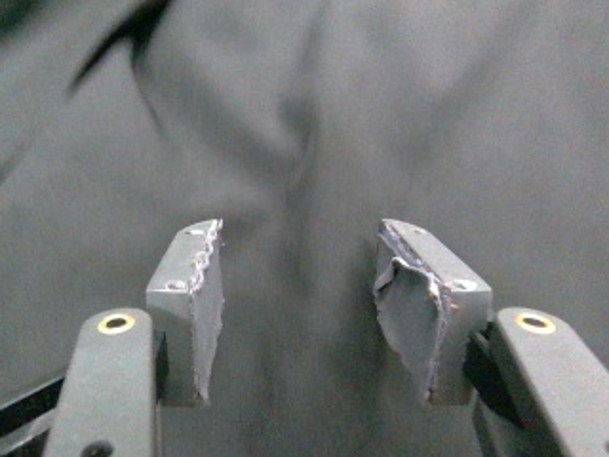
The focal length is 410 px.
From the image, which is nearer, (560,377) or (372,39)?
(560,377)

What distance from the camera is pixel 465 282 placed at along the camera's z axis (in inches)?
3.05

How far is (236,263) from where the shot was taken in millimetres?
148

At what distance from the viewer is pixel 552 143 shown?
171 millimetres

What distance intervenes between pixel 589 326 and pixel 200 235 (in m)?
0.129

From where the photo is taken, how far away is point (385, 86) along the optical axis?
17.4cm

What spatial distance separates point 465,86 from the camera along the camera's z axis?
0.177 metres

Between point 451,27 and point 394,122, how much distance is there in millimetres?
57

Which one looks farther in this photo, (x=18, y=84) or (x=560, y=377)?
(x=18, y=84)

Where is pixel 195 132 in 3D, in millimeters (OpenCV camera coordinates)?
(-46, -40, 169)

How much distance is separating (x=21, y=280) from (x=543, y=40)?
0.231 meters

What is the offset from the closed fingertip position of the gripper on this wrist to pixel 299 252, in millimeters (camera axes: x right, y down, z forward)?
(0, 0, 34)

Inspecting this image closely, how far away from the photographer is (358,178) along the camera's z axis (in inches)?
6.28

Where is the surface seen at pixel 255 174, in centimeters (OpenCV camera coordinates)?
(-1.9, -2.1, 16.3)

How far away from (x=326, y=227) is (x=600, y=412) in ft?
0.337

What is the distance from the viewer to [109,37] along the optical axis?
0.599 ft

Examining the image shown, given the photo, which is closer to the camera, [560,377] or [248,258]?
[560,377]

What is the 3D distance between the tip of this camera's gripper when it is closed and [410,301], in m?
0.034

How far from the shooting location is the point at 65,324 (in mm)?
132

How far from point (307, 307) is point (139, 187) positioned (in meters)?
0.082

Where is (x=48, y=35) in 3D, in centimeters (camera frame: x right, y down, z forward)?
(-11.9, -9.0, 18.0)

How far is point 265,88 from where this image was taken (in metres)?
0.174

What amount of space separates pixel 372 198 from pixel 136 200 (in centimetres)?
9.1

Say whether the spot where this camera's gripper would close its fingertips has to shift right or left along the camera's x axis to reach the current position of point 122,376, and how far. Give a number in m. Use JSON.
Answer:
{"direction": "left", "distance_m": 0.023}

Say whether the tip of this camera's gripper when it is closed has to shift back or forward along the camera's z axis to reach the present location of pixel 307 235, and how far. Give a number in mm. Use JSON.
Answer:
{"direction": "forward", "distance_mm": 37}
